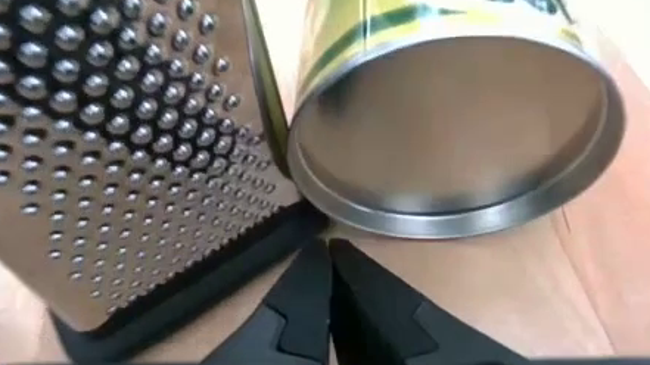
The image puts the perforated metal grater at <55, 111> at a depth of 7.0 cm.
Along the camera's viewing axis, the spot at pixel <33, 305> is 12.8 cm out.
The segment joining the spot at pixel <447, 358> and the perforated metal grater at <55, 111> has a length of 6.6 cm.
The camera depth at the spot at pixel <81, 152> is 7.7 cm.
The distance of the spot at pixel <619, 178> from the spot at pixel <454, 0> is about 9.0 cm.
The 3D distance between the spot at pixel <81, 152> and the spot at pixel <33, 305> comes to 7.7 cm.
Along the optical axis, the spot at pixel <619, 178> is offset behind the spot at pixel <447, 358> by 8.1 cm.
